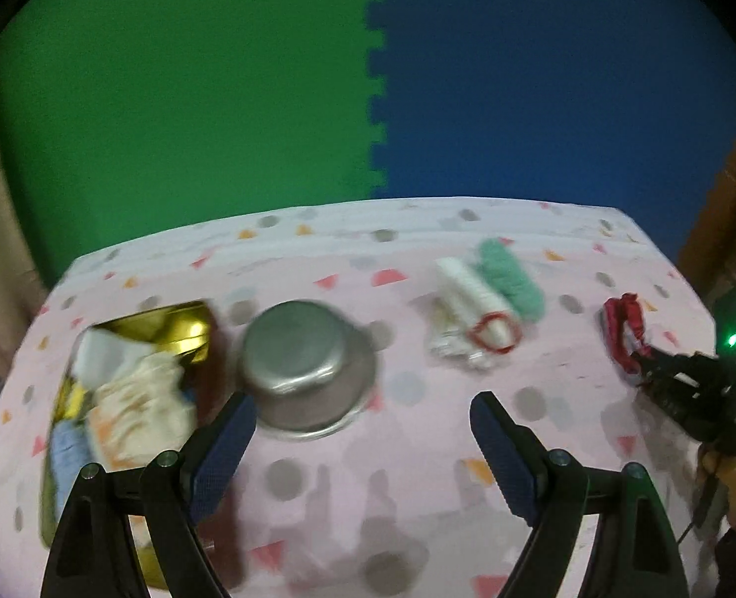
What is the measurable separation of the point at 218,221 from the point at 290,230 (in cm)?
14.1

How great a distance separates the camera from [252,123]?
1.206ft

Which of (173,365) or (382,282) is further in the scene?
(382,282)

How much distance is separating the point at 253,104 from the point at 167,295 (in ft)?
0.947

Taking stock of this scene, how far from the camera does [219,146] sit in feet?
1.248

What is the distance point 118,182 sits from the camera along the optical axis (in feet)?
1.220

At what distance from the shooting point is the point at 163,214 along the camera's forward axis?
0.429 m

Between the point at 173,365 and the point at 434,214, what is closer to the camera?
the point at 173,365

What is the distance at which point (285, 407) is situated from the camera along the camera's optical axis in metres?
0.204

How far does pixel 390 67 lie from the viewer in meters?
0.333

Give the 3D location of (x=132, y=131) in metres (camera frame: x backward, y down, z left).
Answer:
(-0.323, -0.276, 0.373)

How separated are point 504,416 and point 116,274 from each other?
52.9cm

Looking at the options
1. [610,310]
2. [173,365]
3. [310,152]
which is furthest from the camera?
[310,152]

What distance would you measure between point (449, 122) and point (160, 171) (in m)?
0.463

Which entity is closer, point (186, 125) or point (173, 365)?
point (173, 365)

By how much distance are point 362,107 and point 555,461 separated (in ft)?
1.483

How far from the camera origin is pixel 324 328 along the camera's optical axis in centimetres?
23.3

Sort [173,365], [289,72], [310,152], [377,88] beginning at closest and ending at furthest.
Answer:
[173,365] < [289,72] < [377,88] < [310,152]

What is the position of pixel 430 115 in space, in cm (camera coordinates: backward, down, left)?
(-39.1, -27.4, -9.3)

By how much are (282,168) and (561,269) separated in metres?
0.425

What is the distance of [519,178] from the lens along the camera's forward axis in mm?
462

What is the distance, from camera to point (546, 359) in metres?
0.254

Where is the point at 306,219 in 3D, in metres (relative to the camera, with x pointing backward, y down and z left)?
(-0.429, -0.116, 0.089)
